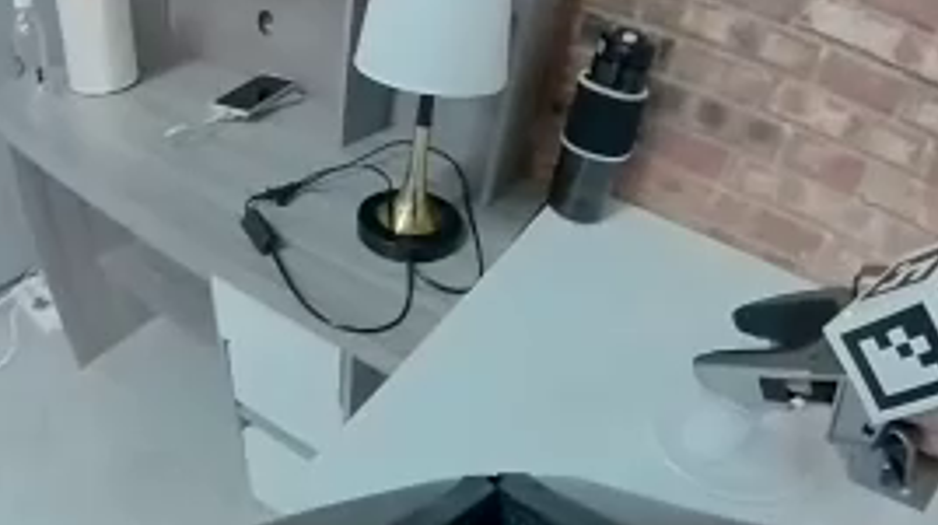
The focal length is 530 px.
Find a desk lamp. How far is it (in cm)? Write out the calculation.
Pixel: (439, 19)
Opposite edges: (363, 70), (494, 91)
Size in pixels = sqrt((494 - 363)**2 + (91 - 70)**2) = 133 px
Real size ~ 12.8 cm
Depth = focal length * real size / size in pixels = 530 * 12.8 / 133 = 51.0 cm
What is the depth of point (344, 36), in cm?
71.6
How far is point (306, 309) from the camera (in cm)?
50.9
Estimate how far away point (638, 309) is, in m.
0.589
